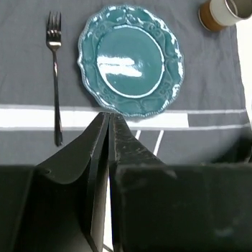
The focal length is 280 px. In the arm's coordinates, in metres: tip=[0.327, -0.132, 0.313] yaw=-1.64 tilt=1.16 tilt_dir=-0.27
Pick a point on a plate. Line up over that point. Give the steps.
Plate: at (130, 60)
Going straight down, the gripper lands at: (34, 140)
Offset right in the image ≈ 0.156 m
Offset up in the image ≈ 0.141 m
Image right, in the arm's axes = (cos(yaw), sin(yaw)) = (cos(-1.64), sin(-1.64)) = (-0.069, -0.998)
Image up, in the arm's axes = (-sin(yaw), cos(yaw)) = (0.998, -0.069)
Move = offset right * image right + offset up * image up = 0.156 * (-0.069, -0.998) + 0.141 * (0.998, -0.069) = (0.130, -0.165) m
Target = tip + move = (0.327, -0.132) + (0.130, -0.165) = (0.457, -0.297) m
Length of the move = sqrt(0.130^2 + (-0.165)^2) = 0.210 m
Lined up before moving (within 0.02 m)? 0.210 >= 0.02, so no
